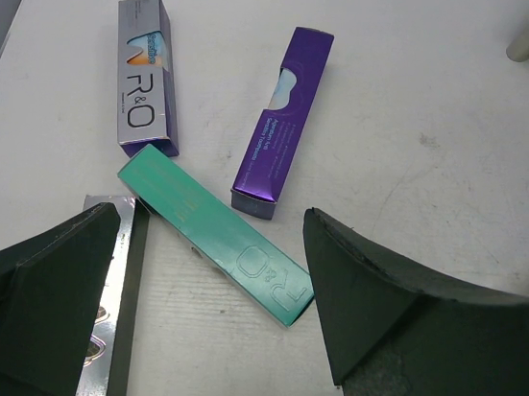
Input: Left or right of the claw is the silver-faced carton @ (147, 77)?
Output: left
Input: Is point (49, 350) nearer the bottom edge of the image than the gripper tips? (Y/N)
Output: Y
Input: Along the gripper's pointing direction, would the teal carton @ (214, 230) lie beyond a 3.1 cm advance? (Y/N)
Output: Y
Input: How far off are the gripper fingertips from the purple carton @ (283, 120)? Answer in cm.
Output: 20.2
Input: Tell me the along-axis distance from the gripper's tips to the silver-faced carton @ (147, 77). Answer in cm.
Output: 22.6
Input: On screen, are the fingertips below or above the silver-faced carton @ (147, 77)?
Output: below
